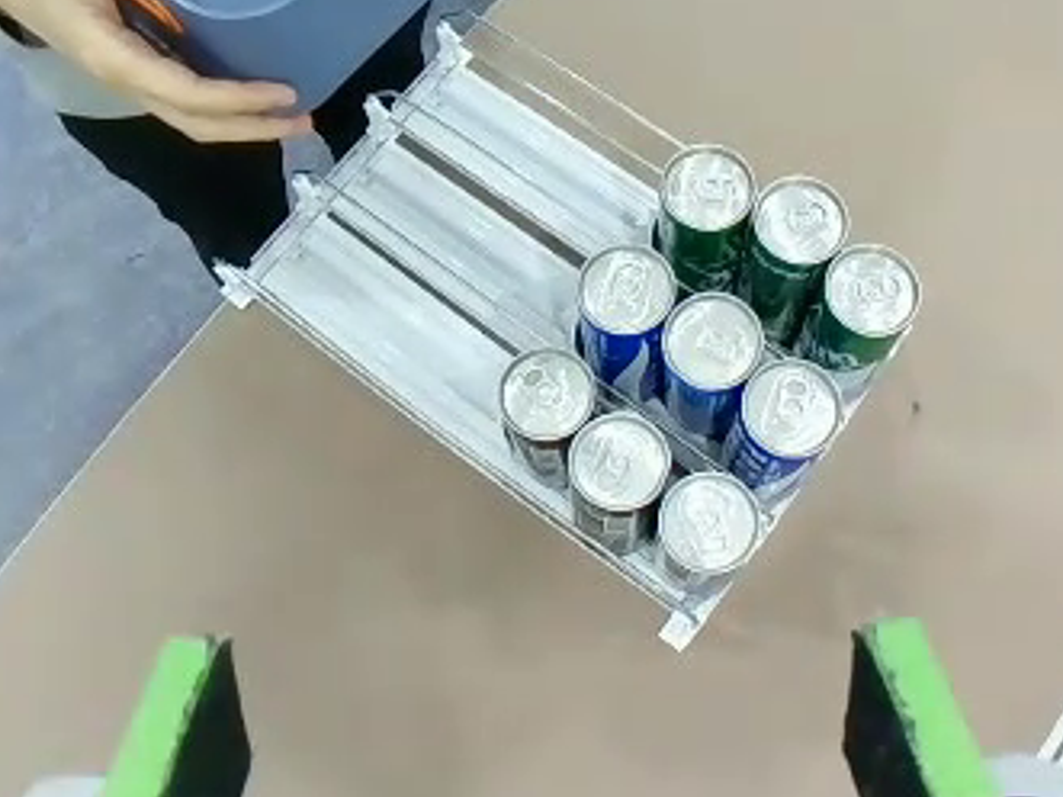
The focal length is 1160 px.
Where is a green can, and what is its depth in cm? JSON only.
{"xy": [804, 220], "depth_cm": 60.1}
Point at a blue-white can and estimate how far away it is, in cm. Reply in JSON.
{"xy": [624, 284], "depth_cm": 59.8}
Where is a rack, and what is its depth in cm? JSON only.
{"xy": [425, 265], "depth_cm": 75.4}
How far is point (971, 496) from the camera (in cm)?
68.4
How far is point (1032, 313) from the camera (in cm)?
72.6
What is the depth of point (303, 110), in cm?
54.5
